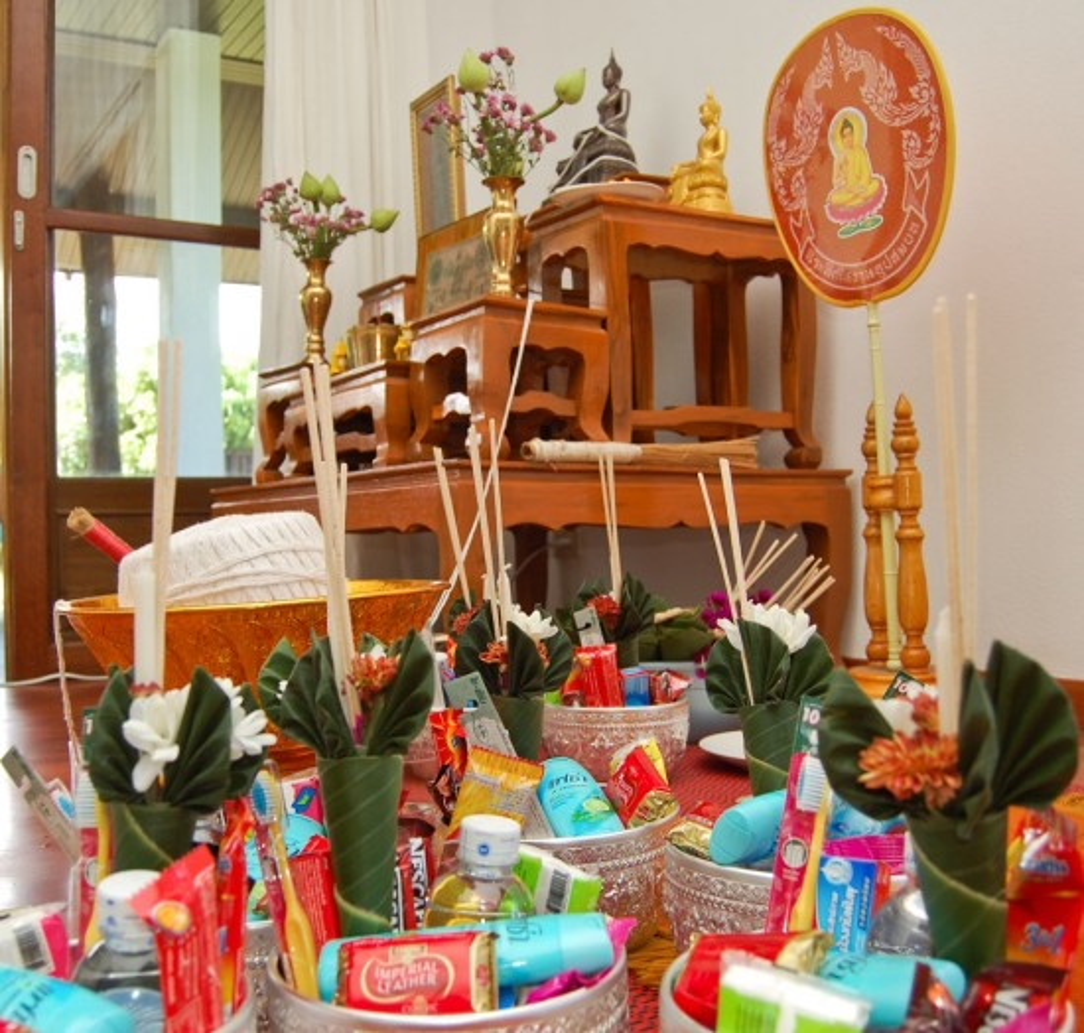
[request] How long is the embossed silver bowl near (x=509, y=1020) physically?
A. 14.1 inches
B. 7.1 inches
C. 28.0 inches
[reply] B
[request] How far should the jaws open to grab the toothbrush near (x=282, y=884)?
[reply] 0.6 inches
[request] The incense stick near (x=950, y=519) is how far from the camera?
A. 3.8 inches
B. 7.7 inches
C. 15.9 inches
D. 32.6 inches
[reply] D
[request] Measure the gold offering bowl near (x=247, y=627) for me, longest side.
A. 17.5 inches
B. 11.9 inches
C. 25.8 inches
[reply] B
